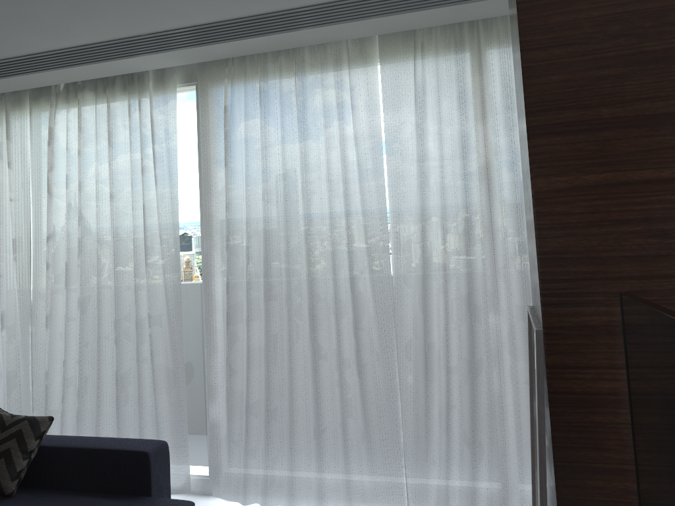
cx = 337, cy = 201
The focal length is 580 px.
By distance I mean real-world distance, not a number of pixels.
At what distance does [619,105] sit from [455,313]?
6.29 ft

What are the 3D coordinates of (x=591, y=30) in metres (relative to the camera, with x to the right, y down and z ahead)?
(0.58, -0.39, 1.32)

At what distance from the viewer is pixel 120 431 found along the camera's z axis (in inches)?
138

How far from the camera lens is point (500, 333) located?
292 centimetres

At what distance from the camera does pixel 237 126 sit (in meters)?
3.42

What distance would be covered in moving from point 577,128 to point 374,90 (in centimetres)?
197

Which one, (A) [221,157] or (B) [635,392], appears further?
(A) [221,157]

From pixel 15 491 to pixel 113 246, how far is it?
1392 millimetres

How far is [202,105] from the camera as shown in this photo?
3492mm

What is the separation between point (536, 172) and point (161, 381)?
2.87 metres

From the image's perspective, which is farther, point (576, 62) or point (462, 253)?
point (462, 253)

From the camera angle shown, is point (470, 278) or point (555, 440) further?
point (470, 278)

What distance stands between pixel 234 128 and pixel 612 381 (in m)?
2.57

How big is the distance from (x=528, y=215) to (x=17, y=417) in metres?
2.78

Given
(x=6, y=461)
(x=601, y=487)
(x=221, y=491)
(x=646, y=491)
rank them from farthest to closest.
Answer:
(x=221, y=491) > (x=6, y=461) > (x=601, y=487) > (x=646, y=491)

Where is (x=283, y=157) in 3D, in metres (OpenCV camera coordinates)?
(-0.31, -0.25, 3.31)

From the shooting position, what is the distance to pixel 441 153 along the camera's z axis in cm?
306

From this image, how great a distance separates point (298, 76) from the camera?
329cm

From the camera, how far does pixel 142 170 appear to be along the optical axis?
11.7ft

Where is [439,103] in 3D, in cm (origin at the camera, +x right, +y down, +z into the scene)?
(54, -52, 308)

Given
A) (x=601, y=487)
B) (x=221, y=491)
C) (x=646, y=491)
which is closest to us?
(x=646, y=491)

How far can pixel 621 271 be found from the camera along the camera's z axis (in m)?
1.27

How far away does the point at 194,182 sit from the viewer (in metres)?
3.65
